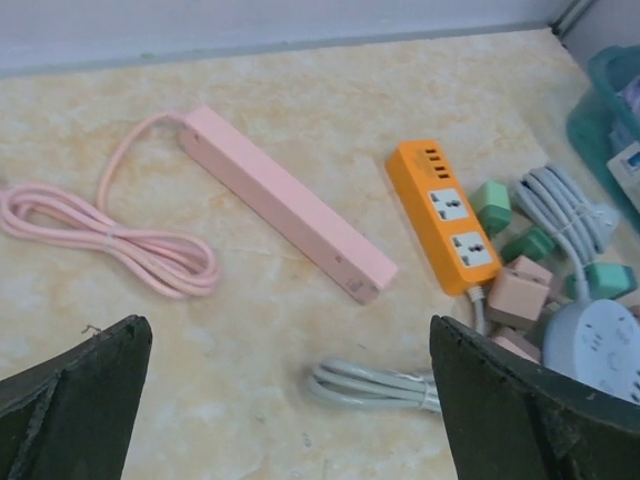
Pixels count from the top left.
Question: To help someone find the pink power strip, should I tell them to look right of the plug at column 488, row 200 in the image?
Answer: no

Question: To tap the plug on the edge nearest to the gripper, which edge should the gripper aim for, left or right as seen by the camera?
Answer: left

